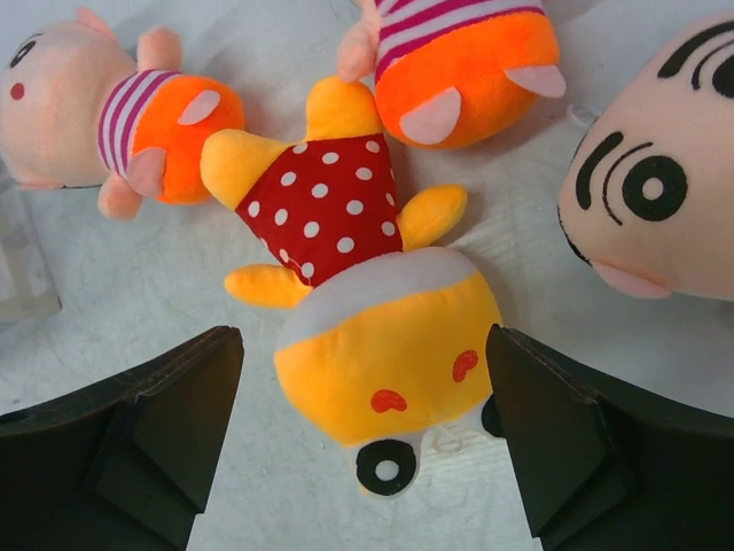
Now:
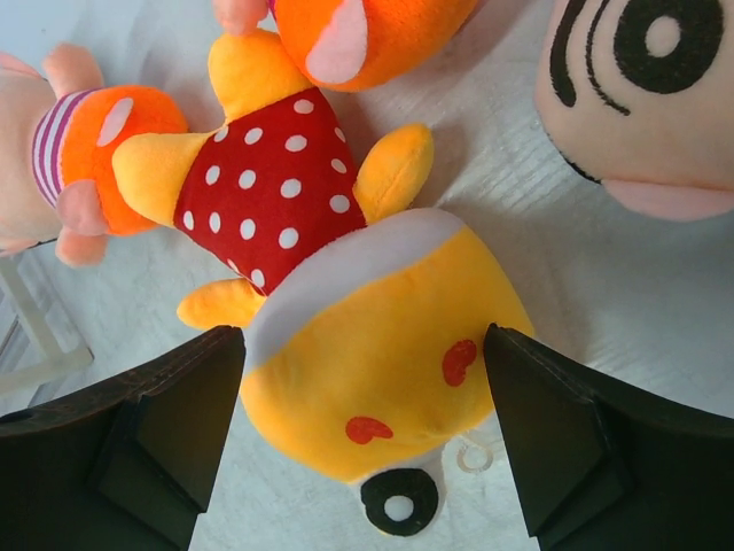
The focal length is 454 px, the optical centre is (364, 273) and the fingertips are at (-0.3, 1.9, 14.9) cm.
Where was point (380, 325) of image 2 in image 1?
[417, 325]
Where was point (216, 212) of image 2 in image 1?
[284, 209]
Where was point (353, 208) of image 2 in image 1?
[397, 234]
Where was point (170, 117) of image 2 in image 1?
[238, 115]
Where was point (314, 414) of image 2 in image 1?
[351, 382]
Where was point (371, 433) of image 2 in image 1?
[390, 404]
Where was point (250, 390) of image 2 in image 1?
[294, 358]
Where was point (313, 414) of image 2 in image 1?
[349, 382]
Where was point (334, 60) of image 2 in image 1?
[424, 127]
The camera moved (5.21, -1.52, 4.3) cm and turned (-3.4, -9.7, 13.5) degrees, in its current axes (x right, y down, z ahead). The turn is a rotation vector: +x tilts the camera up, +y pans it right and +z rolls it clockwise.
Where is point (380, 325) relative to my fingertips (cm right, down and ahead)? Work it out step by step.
In image 1: (417, 325)
Lens distortion: small
Corrected for the turn = (417, 325) rotated by (3.4, 9.7, -13.5) degrees = (504, 276)
Disparity in x = 504 − 380 = 124 px
Pixels from centre = 504 − 364 = 140 px
Depth = (focal length × move right − pixels from centre × move ahead) / disparity = (454 × 5.21 − 140 × 4.3) / 124 = (2365.34 − 602) / 124 = 1763.34 / 124 = 14.2 cm
Right of the camera = (x − centre x) × depth / focal length = (380 − 364) × 14.2 / 454 = 0.5 cm
Down from the camera = (y − centre y) × depth / focal length = (325 − 273) × 14.2 / 454 = 1.6 cm
Offset = (right, down, depth) − fingertips = (0.5, 1.6, 14.2) − (-0.3, 1.9, 14.9) = (0.8, -0.3, -0.7) cm
Between the fingers? yes
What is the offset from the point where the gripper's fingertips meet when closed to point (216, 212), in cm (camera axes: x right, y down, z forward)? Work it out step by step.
In image 1: (284, 209)
Lens distortion: small
Corrected for the turn = (284, 209) rotated by (3.4, 9.7, -13.5) degrees = (345, 194)
Disparity in x = 345 − 216 = 129 px
Pixels from centre = 345 − 364 = -19 px
Depth = (focal length × move right − pixels from centre × move ahead) / disparity = (454 × 5.21 − (-19) × 4.3) / 129 = (2365.34 − (-81.7)) / 129 = 2447.04 / 129 = 19.0 cm
Right of the camera = (x − centre x) × depth / focal length = (216 − 364) × 19.0 / 454 = -6.2 cm
Down from the camera = (y − centre y) × depth / focal length = (212 − 273) × 19.0 / 454 = -2.6 cm
Offset = (right, down, depth) − fingertips = (-6.2, -2.6, 19.0) − (-0.3, 1.9, 14.9) = (-5.9, -4.5, 4.1) cm
Between the fingers? no
